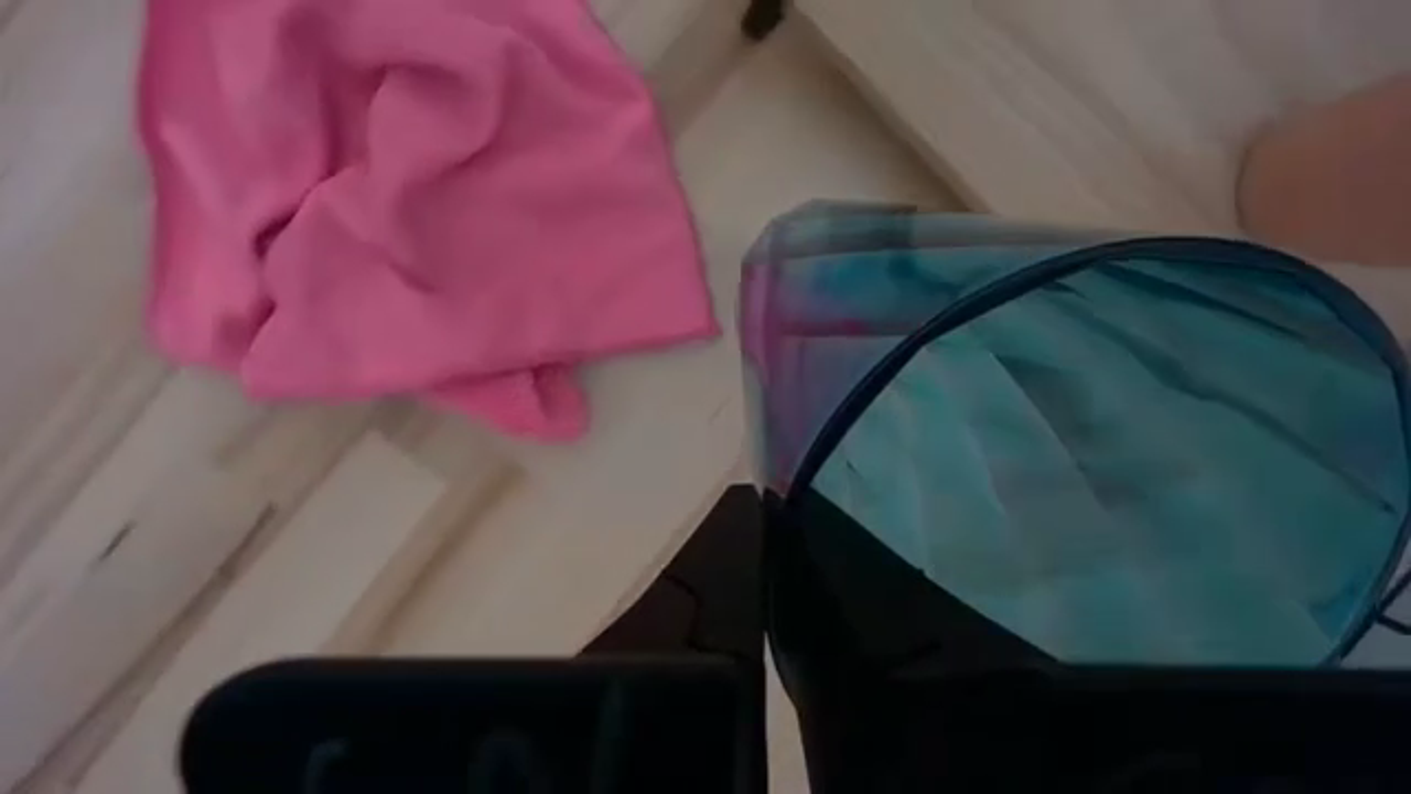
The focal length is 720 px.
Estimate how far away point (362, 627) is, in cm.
31.8
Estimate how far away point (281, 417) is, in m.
0.299
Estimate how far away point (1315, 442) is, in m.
0.124
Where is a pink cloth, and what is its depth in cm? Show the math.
Pixel: (428, 239)
Edges: (157, 219), (688, 219)
Span in pixels = 688 - 157 = 531 px
Physical span ~ 20.2 cm
Depth = focal length * physical span / span in pixels = 720 * 20.2 / 531 = 27.4 cm
